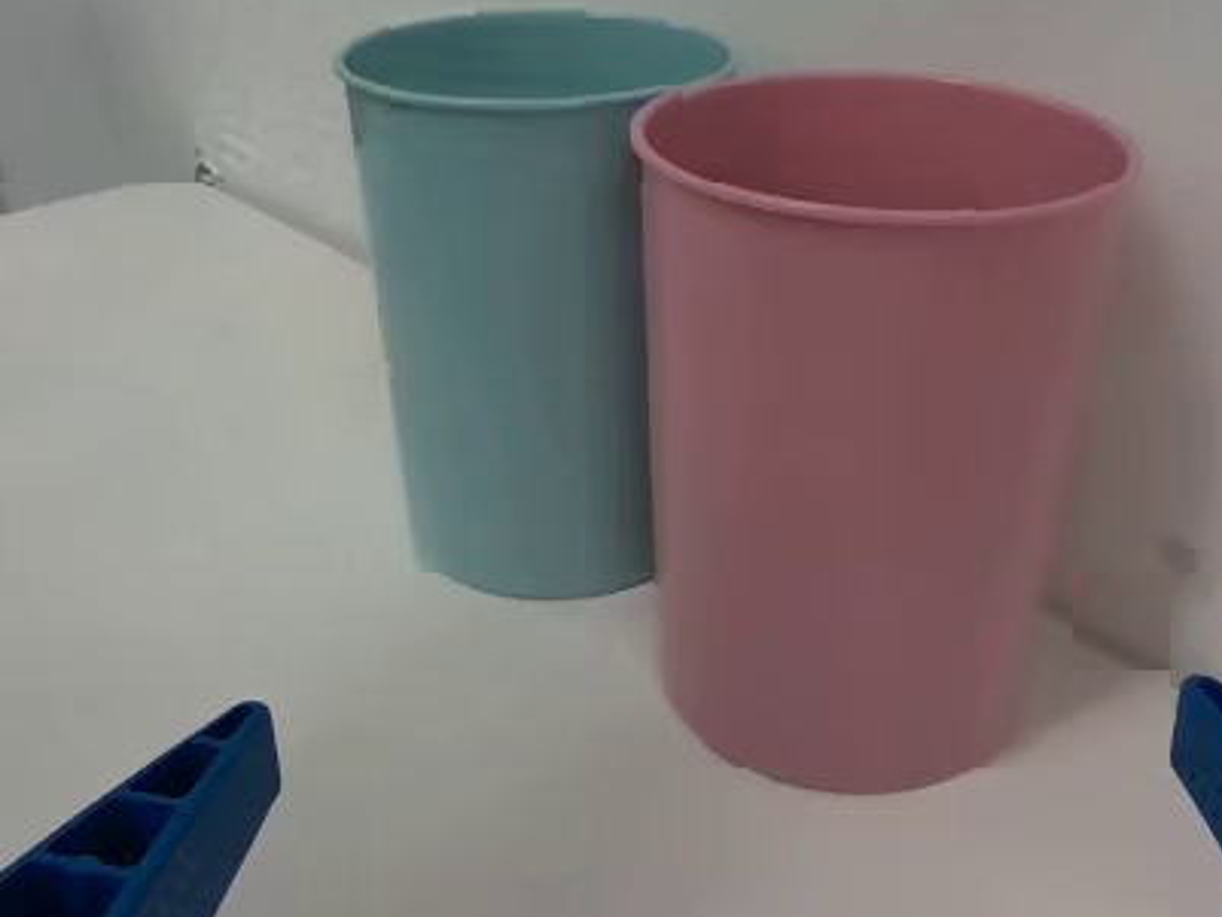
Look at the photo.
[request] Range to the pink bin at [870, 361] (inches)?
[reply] 13.4in
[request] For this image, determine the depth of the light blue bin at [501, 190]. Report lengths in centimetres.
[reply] 42.5cm
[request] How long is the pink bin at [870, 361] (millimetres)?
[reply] 263mm
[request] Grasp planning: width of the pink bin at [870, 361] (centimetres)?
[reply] 13.8cm
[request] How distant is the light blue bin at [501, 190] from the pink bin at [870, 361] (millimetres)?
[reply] 159mm
